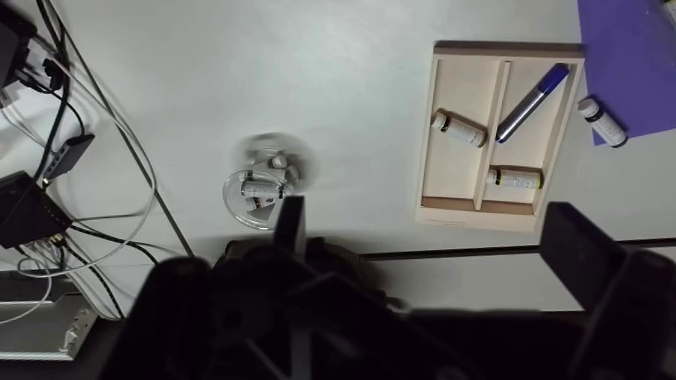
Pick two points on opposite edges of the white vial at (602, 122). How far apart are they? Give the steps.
Actual size ≈ 8.4 cm
Edge pixels: (580, 101), (624, 144)
Size in the image = √((624 − 580)² + (144 − 101)²) = 62 px
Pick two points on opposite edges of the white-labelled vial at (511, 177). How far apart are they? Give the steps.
Actual size ≈ 7.6 cm
Edge pixels: (487, 176), (541, 180)
Size in the image = √((541 − 487)² + (180 − 176)²) = 54 px
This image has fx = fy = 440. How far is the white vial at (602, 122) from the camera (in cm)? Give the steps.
Distance = focal length × actual size / size in the image = 440 × 8.4 / 62 = 59.6 cm
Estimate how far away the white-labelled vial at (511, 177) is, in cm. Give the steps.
Distance = focal length × actual size / size in the image = 440 × 7.6 / 54 = 61.9 cm
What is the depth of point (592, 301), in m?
0.131
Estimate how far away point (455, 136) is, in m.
0.624
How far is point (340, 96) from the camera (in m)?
0.646
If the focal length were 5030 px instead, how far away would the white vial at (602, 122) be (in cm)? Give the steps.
Distance = focal length × actual size / size in the image = 5030 × 8.4 / 62 = 681.5 cm
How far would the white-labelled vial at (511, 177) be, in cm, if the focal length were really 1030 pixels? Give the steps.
Distance = focal length × actual size / size in the image = 1030 × 7.6 / 54 = 145.0 cm
